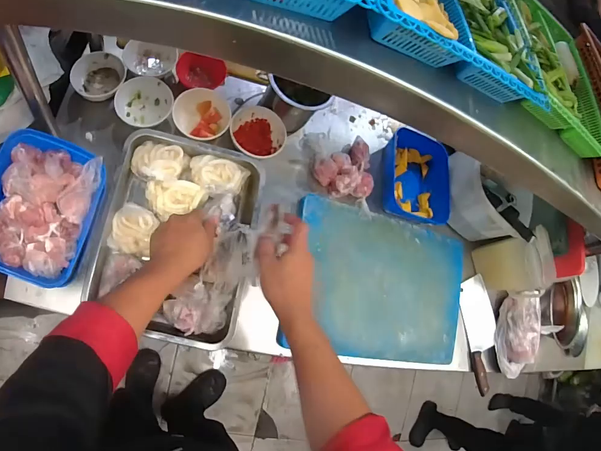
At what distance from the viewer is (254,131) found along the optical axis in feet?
2.381

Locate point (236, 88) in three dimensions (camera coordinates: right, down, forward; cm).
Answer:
(-12.6, -29.3, 75.3)

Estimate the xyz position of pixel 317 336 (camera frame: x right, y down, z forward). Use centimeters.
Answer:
(2.4, 13.6, 45.0)

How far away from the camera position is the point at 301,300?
0.475 m

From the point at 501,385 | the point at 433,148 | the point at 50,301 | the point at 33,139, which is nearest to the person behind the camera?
the point at 33,139

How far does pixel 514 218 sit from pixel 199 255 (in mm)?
652

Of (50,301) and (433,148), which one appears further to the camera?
(433,148)

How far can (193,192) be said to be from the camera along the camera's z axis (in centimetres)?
63.1

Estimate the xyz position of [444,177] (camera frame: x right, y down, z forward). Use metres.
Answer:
(0.354, -0.115, 0.857)

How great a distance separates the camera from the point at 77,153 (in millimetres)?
461

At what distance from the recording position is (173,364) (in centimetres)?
134.3

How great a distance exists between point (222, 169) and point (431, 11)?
1.543ft

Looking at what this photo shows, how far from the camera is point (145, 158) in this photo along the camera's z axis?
1.986 ft

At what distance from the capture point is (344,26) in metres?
0.288

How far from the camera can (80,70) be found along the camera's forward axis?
1.911 ft

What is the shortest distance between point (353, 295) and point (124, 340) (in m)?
0.493

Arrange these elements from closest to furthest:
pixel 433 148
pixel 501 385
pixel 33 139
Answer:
pixel 33 139, pixel 433 148, pixel 501 385

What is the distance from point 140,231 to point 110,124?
0.237 metres

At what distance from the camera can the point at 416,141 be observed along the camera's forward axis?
859mm

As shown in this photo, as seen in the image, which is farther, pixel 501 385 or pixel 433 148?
pixel 501 385

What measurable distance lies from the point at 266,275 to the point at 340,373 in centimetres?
16.3

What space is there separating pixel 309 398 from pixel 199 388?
3.213ft
